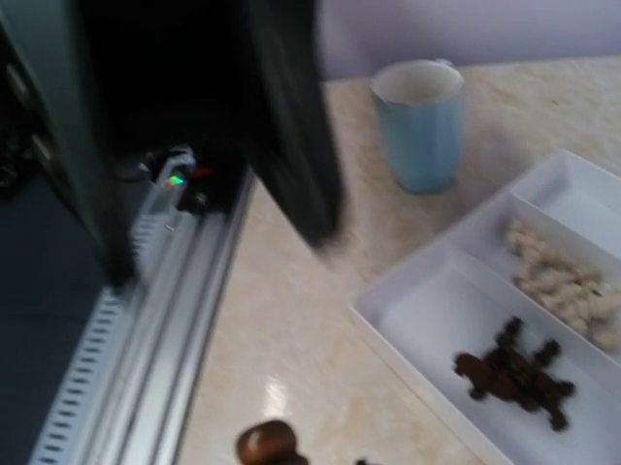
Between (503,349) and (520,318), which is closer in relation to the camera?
(503,349)

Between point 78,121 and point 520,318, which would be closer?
point 78,121

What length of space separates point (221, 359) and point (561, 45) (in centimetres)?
63.5

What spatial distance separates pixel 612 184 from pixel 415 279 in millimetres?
205

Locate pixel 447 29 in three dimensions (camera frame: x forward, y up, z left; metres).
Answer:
(0.665, 0.292, -0.203)

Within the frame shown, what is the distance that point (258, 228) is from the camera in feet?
1.671

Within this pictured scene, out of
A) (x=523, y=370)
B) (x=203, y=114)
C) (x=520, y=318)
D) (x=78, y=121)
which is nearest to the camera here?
(x=78, y=121)

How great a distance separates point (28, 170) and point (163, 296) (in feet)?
1.391

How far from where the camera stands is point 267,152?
0.453ft

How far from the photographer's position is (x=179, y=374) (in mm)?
398

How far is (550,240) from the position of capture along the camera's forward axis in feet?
1.300

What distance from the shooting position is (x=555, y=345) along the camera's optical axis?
0.328m

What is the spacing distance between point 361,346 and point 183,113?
0.277 meters

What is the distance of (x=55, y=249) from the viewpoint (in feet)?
1.816

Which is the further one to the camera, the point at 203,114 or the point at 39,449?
the point at 39,449

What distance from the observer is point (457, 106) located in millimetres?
422

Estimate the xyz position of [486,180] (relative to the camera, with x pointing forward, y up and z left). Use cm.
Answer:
(48.6, 5.3, -18.4)

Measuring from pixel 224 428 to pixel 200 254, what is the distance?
0.197m

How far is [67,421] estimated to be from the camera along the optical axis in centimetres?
38.0

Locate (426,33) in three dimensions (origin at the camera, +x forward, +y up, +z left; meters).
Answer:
(0.675, 0.288, -0.174)

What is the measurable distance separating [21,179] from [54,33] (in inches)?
28.56

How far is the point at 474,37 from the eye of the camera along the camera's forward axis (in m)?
0.666

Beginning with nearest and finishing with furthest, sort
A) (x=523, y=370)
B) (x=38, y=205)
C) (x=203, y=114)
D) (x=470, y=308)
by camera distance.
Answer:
(x=203, y=114) → (x=523, y=370) → (x=470, y=308) → (x=38, y=205)
